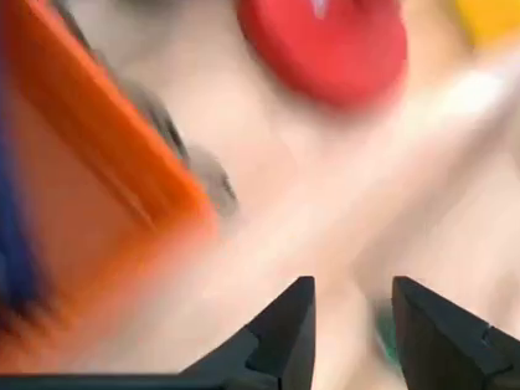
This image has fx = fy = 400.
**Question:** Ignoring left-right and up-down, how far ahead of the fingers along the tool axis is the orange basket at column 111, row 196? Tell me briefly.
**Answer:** 9.7 cm forward.

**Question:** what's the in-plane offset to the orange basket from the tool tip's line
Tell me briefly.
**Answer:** About 11.6 cm to the left and 0.1 cm up.

